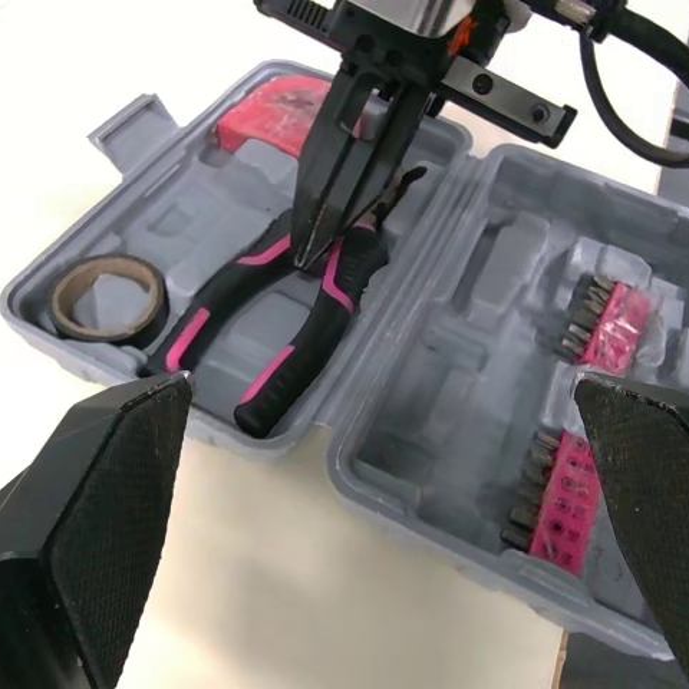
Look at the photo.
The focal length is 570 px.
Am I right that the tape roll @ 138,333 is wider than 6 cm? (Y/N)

N

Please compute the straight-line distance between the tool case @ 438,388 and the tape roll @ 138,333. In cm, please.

about 11.3 cm

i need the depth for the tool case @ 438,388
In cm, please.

about 21.1 cm

